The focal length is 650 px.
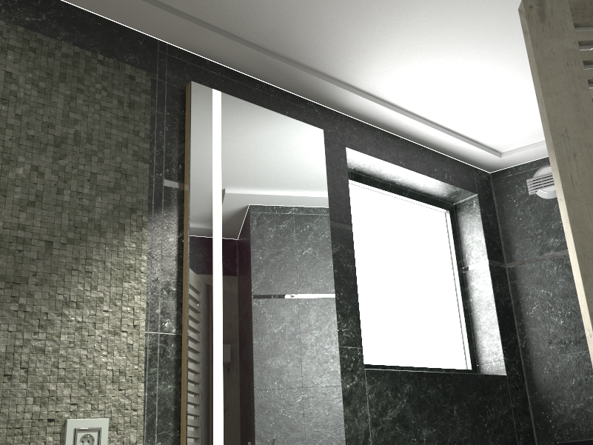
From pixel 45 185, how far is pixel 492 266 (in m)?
2.44

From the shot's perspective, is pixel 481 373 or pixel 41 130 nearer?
pixel 41 130

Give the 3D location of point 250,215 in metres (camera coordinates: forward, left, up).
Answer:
(2.59, 0.18, 0.03)

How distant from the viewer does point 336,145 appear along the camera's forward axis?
3.11 m

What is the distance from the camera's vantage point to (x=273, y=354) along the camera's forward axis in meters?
2.44

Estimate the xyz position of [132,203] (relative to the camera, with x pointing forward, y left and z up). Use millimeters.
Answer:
(2336, 563, 67)

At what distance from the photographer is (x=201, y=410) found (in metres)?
2.20

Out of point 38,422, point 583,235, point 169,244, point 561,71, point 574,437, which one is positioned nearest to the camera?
point 583,235

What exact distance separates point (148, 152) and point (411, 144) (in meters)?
1.58

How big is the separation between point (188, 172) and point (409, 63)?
1122 mm

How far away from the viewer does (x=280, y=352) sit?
247 centimetres

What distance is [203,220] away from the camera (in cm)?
245

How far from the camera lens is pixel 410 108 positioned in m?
3.25

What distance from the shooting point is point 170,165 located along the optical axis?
2492mm

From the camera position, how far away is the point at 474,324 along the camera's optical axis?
362 centimetres

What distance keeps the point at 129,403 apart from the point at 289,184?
3.59ft

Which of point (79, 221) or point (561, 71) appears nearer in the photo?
point (561, 71)

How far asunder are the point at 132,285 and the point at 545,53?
1.51 meters

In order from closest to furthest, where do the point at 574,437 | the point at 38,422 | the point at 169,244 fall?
the point at 38,422 → the point at 169,244 → the point at 574,437

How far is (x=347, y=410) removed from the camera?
263 centimetres

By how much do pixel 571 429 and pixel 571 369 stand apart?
1.03 feet

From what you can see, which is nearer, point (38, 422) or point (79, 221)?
point (38, 422)

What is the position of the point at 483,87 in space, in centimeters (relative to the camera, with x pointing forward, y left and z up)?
(308, -91, 66)
